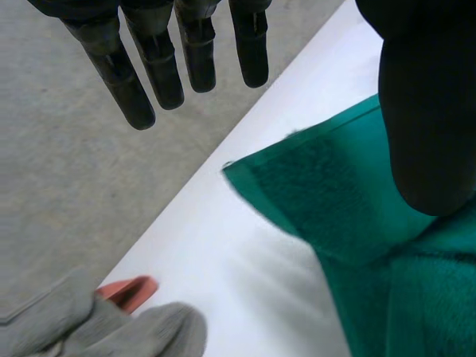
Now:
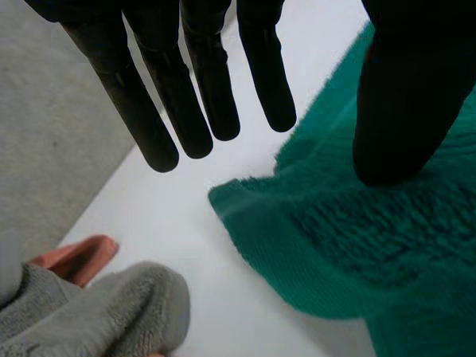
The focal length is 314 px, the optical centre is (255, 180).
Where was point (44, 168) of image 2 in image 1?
[103, 214]
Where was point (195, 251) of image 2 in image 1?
[212, 297]
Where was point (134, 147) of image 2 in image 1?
[173, 199]
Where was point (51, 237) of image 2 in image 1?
[102, 269]
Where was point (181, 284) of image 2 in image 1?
[201, 320]
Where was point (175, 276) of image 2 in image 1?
[197, 314]
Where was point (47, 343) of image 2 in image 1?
[119, 350]
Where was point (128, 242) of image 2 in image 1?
[165, 283]
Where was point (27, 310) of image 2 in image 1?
[96, 328]
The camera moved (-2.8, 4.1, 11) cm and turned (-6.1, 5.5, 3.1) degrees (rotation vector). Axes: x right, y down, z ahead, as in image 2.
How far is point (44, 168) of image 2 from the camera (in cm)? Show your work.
Match in image 1: (103, 214)
Lens distortion: small
Without the rotation = (103, 214) rotated by (6.1, -5.5, -3.1) degrees = (66, 191)
Parallax in y = 191 − 168 = 23 px
Pixels from centre = 191 − 180 = 11 px
Depth = (focal length × move down − pixels from centre × move ahead) ÷ parallax = (314 × 4.1 − 11 × 11) ÷ 23 = (1287.4 − 121) ÷ 23 = 1166.4 ÷ 23 = 50.7 cm
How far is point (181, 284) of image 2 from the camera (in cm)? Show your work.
Match in image 1: (201, 320)
Lens distortion: small
Without the rotation = (201, 320) rotated by (6.1, -5.5, -3.1) degrees = (179, 287)
Parallax in y = 287 − 284 = 3 px, too small to triangulate
Depth ≈ 21.5 cm
